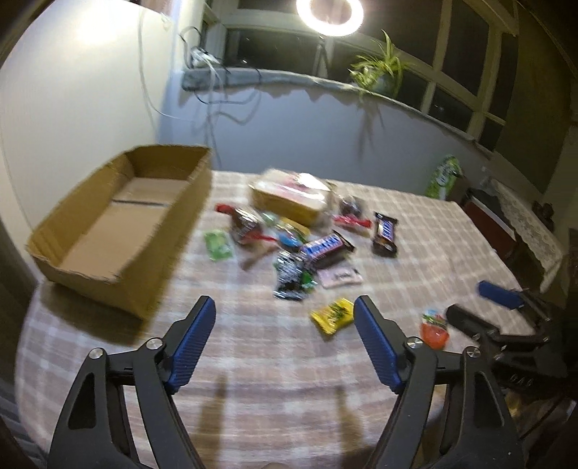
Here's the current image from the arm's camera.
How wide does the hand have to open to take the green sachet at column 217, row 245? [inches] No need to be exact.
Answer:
roughly 1 inch
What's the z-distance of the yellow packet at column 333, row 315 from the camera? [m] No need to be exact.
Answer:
0.19 metres or so.
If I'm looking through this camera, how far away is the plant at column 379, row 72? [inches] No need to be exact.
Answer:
22 inches from the camera.
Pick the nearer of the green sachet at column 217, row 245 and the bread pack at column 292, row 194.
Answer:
The green sachet is closer to the camera.
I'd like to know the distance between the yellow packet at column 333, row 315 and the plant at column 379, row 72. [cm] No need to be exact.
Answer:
approx 80 centimetres
